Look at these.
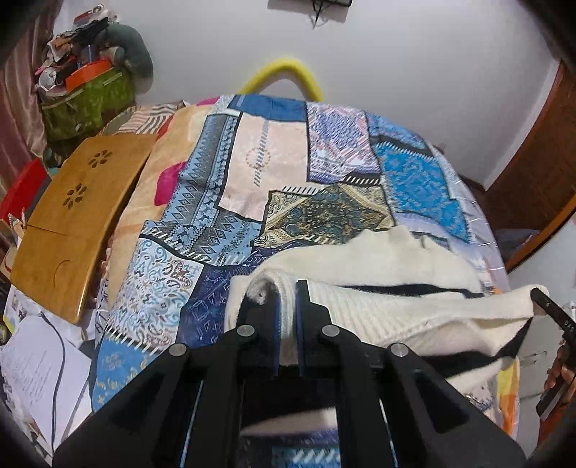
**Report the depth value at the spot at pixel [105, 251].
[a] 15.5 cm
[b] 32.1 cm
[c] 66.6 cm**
b

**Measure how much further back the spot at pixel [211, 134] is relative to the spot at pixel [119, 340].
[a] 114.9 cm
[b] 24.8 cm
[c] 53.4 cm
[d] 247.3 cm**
b

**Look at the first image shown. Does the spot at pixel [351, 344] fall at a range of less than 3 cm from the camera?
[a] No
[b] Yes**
a

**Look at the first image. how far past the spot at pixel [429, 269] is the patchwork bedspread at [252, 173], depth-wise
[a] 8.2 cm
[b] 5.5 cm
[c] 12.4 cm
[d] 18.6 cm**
d

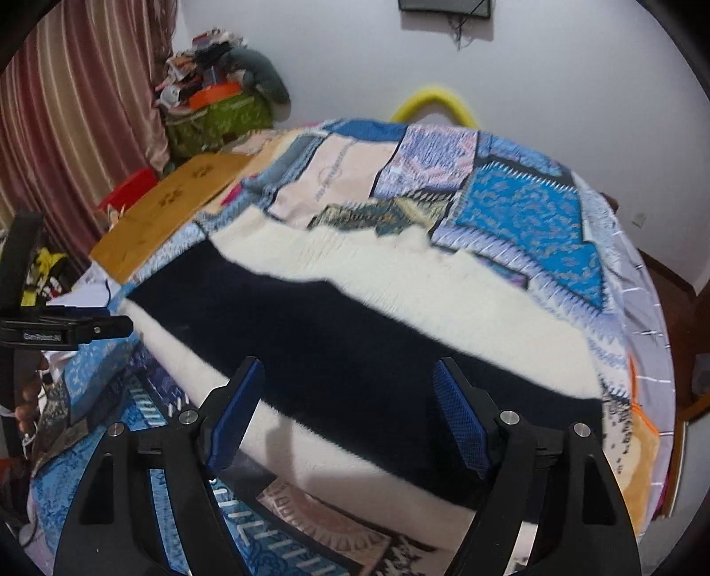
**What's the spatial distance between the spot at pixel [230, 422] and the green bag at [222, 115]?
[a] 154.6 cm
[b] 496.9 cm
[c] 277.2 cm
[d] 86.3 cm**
a

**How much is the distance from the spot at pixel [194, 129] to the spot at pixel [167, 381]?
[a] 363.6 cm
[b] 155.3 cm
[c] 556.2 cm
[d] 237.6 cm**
b

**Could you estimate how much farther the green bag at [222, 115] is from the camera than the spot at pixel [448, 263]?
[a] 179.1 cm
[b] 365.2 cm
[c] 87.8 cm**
c

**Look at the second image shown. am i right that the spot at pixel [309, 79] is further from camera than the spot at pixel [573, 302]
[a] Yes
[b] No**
a

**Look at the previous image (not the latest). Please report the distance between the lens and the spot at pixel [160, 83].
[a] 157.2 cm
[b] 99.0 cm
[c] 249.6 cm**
b

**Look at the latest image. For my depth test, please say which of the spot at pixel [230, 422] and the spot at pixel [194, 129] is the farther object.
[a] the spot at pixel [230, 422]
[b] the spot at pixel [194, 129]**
b

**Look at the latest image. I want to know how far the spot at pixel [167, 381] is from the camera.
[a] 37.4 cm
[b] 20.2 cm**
b

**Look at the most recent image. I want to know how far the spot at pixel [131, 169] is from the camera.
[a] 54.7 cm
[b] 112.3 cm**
b

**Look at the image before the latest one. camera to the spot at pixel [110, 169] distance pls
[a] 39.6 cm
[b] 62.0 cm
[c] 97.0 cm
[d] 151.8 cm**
a

